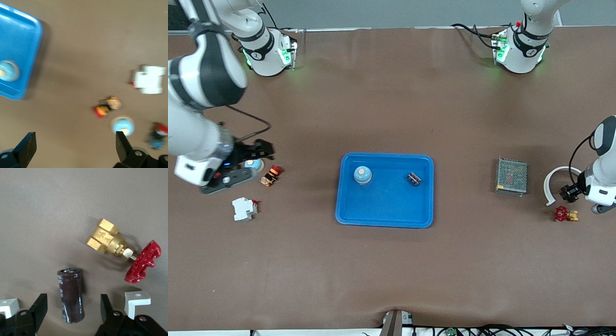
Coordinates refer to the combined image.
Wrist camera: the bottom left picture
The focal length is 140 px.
the electrolytic capacitor at (71, 294) z distance from camera: 15 centimetres
farther of the spot at (151, 292) and the brass valve at (123, 255): the spot at (151, 292)
the spot at (9, 308) distance from lens: 17 centimetres
the spot at (72, 178) depth from viewpoint: 17 centimetres
